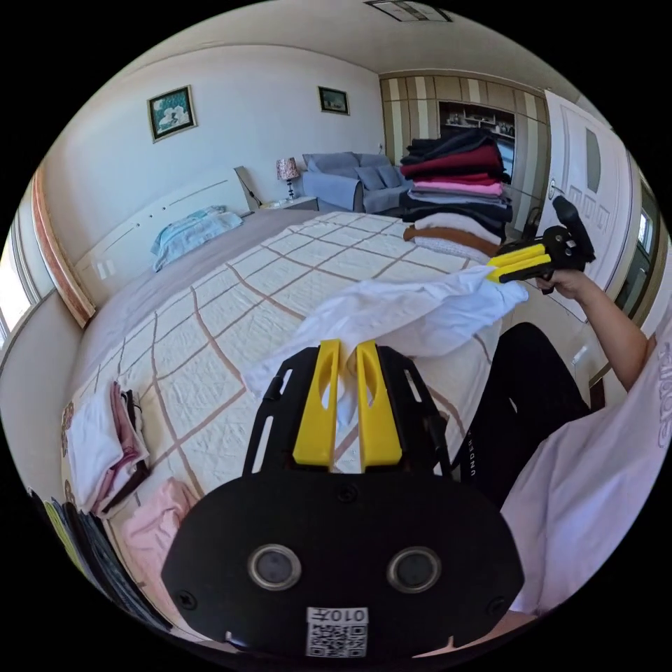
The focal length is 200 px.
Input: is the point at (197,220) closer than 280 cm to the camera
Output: yes
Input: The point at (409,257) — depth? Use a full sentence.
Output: Measured from the camera, the point at (409,257) is 58.6 cm away.
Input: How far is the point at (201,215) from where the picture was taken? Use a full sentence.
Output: As far as I can tell, the point at (201,215) is 125.8 cm from the camera.
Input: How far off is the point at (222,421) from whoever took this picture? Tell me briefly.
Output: The camera depth at the point at (222,421) is 29.5 cm.
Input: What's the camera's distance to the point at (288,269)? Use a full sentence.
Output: Relative to the camera, the point at (288,269) sits at a depth of 61.2 cm.
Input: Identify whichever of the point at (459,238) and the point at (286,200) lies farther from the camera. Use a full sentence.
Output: Between the point at (459,238) and the point at (286,200), the one lying at greater depth is the point at (286,200).
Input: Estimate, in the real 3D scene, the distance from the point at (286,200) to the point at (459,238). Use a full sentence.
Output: The actual distance between the point at (286,200) and the point at (459,238) is close to 214.0 cm.
